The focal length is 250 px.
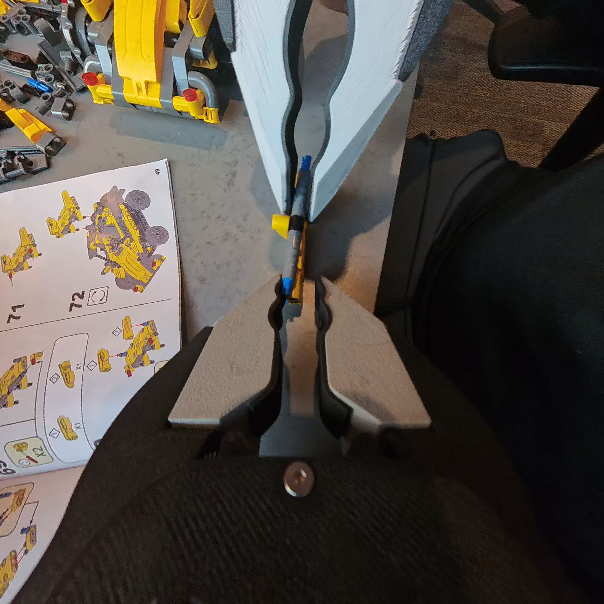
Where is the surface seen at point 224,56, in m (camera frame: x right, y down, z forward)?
(-0.050, -0.160, 0.165)

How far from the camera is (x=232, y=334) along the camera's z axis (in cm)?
9.2

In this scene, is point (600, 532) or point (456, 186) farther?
point (456, 186)

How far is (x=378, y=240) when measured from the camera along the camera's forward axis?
0.522ft

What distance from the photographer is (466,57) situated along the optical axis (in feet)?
3.31

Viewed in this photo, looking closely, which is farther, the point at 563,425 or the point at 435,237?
the point at 435,237

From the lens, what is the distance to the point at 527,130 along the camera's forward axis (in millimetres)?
940

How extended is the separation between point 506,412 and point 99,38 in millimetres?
324

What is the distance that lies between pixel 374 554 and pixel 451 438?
1.26 inches

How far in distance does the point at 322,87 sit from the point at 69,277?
0.702ft

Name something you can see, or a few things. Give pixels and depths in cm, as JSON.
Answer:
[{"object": "manual", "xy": [91, 294], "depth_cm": 15.3}, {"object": "table", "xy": [212, 209], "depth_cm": 16.7}]

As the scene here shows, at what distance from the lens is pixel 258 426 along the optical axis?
0.07 m

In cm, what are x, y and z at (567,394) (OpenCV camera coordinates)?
(13.1, 4.6, 12.6)

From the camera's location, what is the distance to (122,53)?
14.5 centimetres

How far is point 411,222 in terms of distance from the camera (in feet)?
0.81

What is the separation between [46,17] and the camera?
0.20 meters

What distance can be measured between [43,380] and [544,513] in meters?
0.28

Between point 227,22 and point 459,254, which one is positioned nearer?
point 227,22
